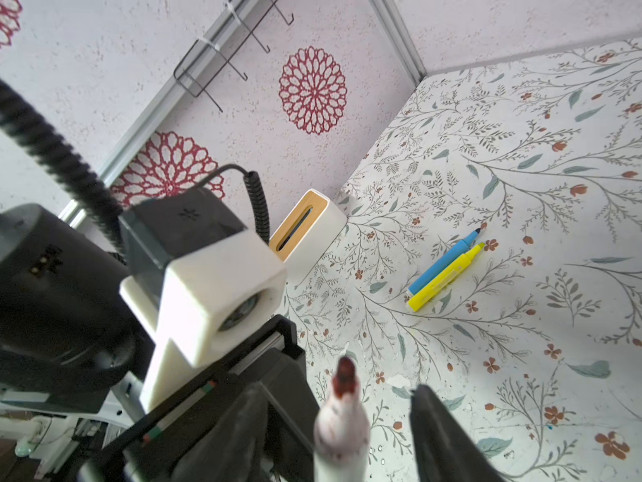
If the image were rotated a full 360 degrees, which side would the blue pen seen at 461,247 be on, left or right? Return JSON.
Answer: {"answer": "right"}
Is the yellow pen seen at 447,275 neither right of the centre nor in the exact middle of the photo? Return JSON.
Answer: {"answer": "no"}
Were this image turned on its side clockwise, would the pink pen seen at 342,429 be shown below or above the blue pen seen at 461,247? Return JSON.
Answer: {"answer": "above"}
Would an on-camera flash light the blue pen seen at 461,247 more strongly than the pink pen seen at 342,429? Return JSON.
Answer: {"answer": "no"}
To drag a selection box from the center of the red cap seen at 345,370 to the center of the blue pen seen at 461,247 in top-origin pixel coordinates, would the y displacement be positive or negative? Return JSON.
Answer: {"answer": "negative"}
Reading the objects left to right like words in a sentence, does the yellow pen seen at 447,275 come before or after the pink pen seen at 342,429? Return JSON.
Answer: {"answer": "after"}
